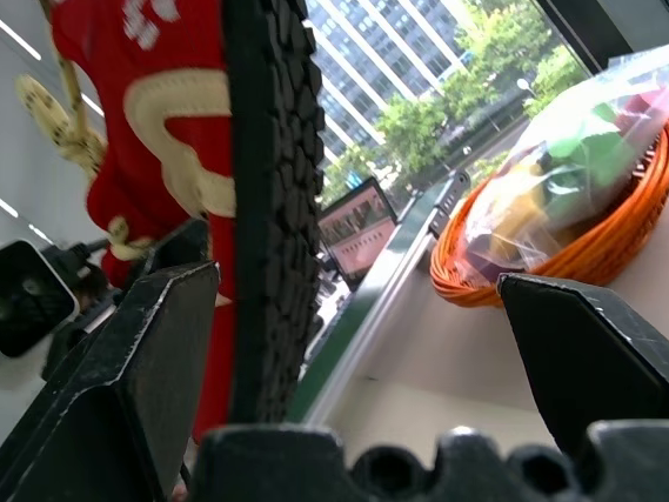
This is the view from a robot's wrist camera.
What is the distance between the camera and the orange basket located at 580,241? Reply in plain English. -> 12.5 inches from the camera.
Which is the far one, the spot at 160,308 or the spot at 452,286? Reply in plain English. -> The farther one is the spot at 452,286.
how far away is the spot at 541,299 from the camera in this shot
Reply in plain English. -> The spot at 541,299 sits about 3.5 inches away.
is the spot at 146,349 behind the spot at 589,126 depth-wise
Write 1 for yes and 0 for no. -> 0
Compare the depth of the spot at 510,279 and the spot at 517,146; which is closer to the camera? Reply in plain English. -> I'd say the spot at 510,279.
